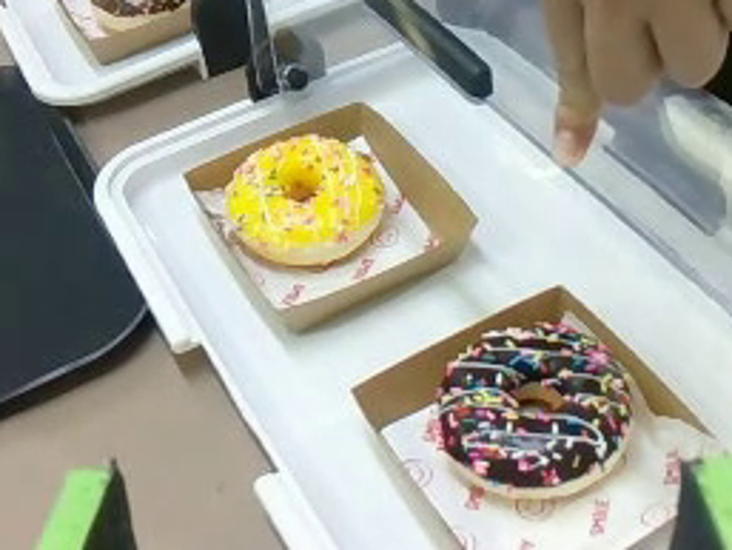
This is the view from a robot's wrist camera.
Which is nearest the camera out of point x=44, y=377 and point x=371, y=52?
Point x=44, y=377
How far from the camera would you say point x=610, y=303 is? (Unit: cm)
53.3 cm
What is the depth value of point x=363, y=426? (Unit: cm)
50.9 cm
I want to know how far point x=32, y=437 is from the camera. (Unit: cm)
53.5 cm
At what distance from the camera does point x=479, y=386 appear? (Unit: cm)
48.0 cm
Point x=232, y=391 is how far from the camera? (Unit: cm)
52.5 cm
